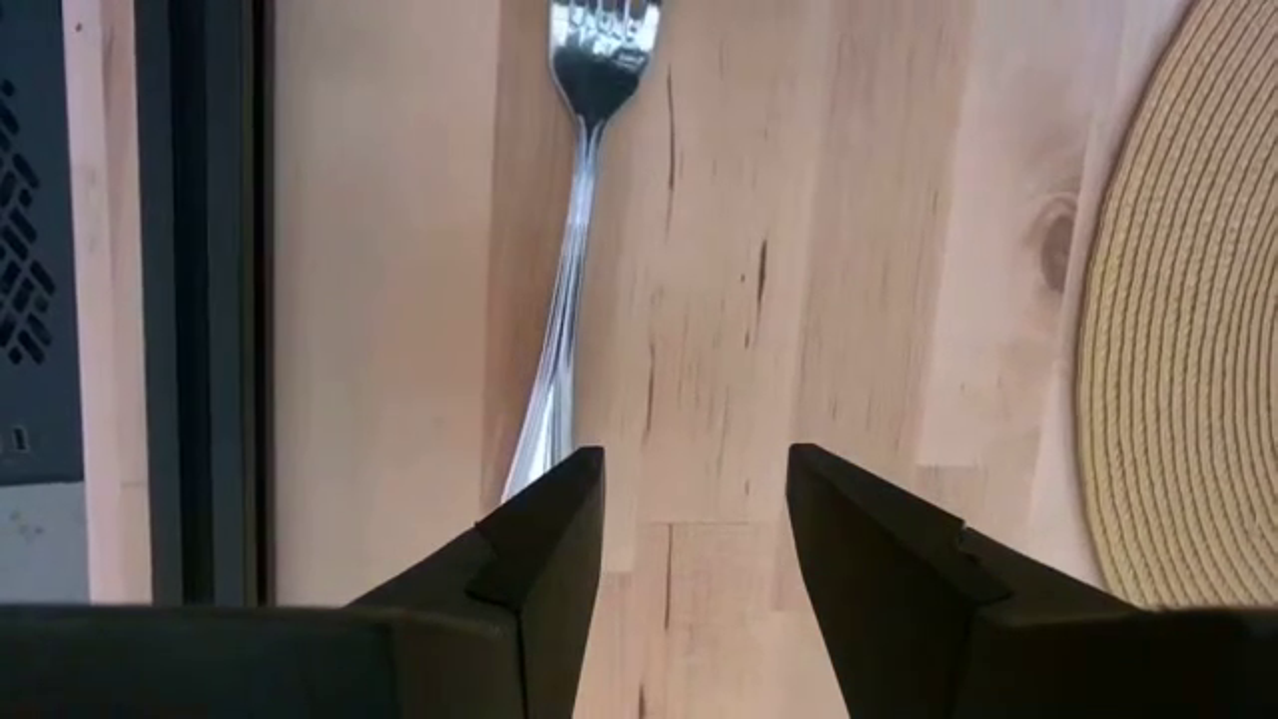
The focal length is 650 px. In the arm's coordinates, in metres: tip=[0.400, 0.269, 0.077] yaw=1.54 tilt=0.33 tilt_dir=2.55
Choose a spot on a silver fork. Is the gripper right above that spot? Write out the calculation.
Silver fork: pixel (624, 48)
Spot straight below the gripper: (636, 416)
Offset right in the image ≈ -0.004 m
Offset up in the image ≈ 0.095 m
Image right, in the arm's axes = (cos(yaw), sin(yaw)) = (cos(1.54), sin(1.54)) = (0.031, 1.000)
Image up, in the arm's axes = (-sin(yaw), cos(yaw)) = (-1.000, 0.031)
Move = offset right · image right + offset up · image up = -0.004 · (0.031, 1.000) + 0.095 · (-1.000, 0.031) = (-0.095, -0.001) m
Target = tip + move = (0.400, 0.269) + (-0.095, -0.001) = (0.305, 0.268) m
Distance to move = √((-0.095)² + (-0.001)²) = 0.095 m
Lined up (within 0.02 m)? 0.095 ≥ 0.02, so no
